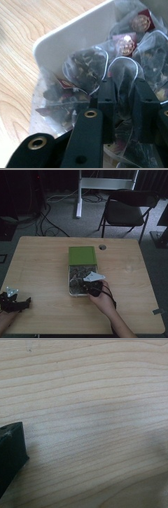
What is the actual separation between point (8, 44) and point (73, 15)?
0.138 metres

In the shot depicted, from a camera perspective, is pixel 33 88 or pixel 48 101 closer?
pixel 48 101

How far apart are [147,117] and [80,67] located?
0.169 ft

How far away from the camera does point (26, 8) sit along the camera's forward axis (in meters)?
0.350

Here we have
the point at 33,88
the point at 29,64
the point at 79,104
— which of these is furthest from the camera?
the point at 29,64

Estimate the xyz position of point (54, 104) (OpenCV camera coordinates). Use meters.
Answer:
(-0.017, 0.012, 0.096)

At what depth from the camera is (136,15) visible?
4.80 inches

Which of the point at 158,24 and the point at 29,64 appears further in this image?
the point at 29,64

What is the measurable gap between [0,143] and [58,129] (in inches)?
4.77

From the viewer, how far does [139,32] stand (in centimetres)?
12.4

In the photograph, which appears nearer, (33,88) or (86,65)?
(86,65)

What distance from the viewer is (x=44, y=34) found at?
292 millimetres

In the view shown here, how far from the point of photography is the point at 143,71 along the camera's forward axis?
0.095m

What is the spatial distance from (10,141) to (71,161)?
0.532 ft

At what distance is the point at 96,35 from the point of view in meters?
0.136

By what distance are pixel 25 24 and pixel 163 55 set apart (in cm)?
28.4

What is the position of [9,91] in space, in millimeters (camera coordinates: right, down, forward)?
(-100, 10, 224)

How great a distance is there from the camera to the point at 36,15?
33.1 centimetres

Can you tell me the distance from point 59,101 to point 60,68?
2.6 centimetres

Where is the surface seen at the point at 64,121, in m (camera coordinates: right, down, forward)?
(-0.011, 0.023, 0.095)

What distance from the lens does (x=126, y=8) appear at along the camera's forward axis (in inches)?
5.10

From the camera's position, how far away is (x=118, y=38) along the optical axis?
118 millimetres

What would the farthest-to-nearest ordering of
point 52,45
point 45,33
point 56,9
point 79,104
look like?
point 56,9, point 45,33, point 52,45, point 79,104
